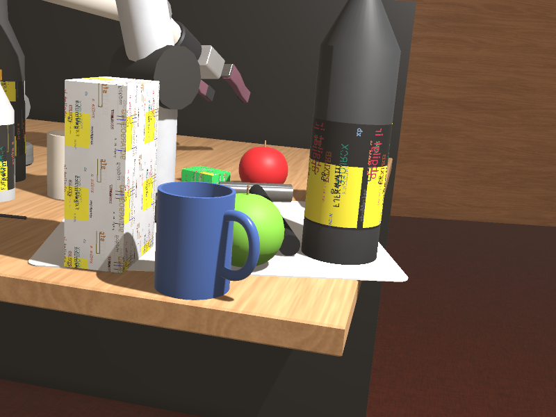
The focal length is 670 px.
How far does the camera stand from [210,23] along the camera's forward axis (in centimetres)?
157.3

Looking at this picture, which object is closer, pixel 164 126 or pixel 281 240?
pixel 281 240

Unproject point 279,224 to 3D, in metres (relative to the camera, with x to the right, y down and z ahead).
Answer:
(0.002, 0.016, 0.681)

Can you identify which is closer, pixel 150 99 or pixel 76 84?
pixel 76 84

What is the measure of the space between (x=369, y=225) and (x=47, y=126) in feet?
3.672

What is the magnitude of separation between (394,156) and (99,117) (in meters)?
1.032

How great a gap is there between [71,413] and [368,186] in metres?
1.361

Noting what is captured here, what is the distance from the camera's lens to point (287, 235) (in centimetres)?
73.9

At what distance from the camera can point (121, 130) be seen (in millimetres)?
618

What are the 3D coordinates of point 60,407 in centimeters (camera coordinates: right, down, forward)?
(-58.5, 53.6, 179.5)

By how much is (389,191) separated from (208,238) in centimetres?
103.4

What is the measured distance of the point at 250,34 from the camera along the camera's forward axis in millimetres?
1560

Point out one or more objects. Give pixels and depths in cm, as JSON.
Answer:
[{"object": "mug", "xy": [199, 240], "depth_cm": 59.0}, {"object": "box", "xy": [204, 174], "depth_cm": 107.9}]

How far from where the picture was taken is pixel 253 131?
1.608m

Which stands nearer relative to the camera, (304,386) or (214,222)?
(214,222)

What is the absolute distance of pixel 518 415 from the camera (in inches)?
76.45

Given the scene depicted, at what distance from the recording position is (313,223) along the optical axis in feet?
2.426

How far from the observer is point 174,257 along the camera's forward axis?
23.44 inches
